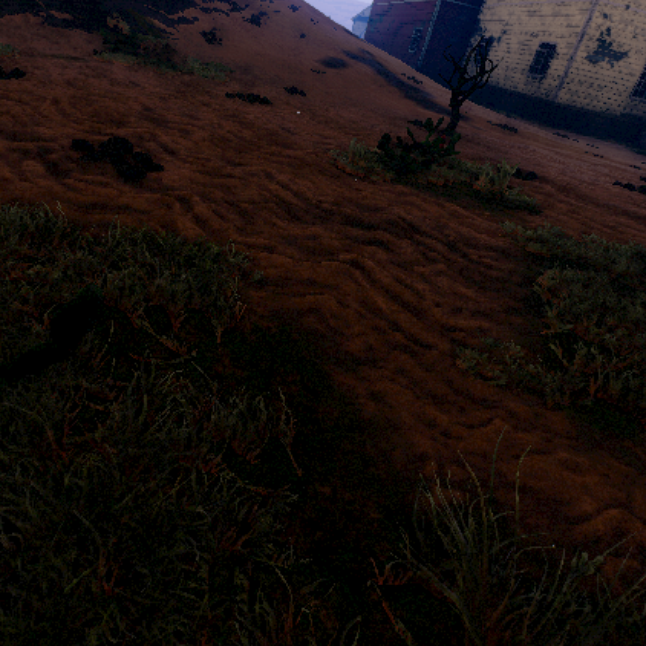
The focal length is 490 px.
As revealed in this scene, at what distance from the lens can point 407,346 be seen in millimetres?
2577

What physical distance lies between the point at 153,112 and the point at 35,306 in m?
4.76

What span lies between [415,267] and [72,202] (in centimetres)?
236

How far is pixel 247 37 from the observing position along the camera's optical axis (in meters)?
14.0

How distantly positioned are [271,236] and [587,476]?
222 centimetres

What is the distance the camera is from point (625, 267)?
4.53m

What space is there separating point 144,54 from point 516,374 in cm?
1070

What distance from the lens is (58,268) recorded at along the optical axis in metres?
2.25

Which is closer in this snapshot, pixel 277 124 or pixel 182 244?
pixel 182 244

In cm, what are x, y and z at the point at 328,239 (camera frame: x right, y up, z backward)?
(3, 62, -351)

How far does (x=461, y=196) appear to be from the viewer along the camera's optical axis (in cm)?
567

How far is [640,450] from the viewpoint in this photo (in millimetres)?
2326

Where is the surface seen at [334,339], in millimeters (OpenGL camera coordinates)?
(44, -64, -2439)

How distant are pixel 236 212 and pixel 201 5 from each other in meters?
14.6

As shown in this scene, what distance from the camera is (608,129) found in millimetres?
22371

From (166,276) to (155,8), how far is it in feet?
45.8

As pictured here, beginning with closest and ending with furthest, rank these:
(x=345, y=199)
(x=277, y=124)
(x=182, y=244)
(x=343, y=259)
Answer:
(x=182, y=244)
(x=343, y=259)
(x=345, y=199)
(x=277, y=124)

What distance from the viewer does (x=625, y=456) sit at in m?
2.26

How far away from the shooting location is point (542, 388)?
248 centimetres

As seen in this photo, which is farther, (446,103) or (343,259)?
(446,103)

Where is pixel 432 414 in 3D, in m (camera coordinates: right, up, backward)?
(0.44, -0.36, -2.13)

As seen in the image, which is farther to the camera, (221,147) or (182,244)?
(221,147)

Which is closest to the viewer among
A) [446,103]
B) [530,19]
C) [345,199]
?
[345,199]
